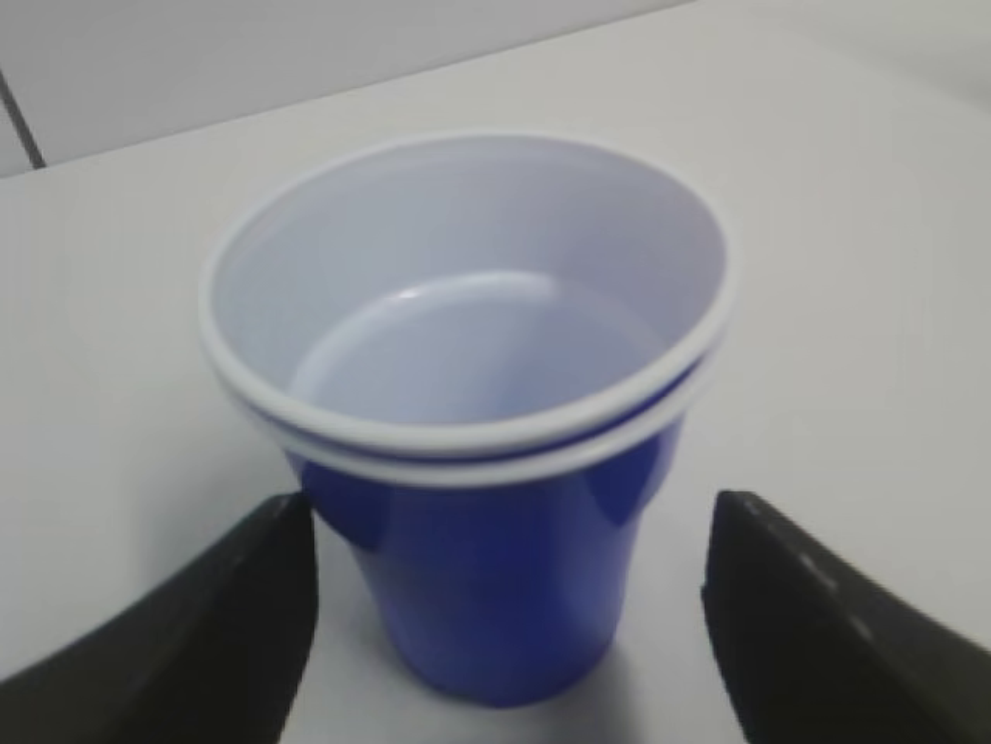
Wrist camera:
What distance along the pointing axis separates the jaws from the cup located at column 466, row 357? 1.2 in forward.
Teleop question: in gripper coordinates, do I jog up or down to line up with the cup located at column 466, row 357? Up.
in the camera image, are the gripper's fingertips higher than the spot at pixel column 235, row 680 Yes.
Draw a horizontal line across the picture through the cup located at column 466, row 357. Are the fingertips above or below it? Below.
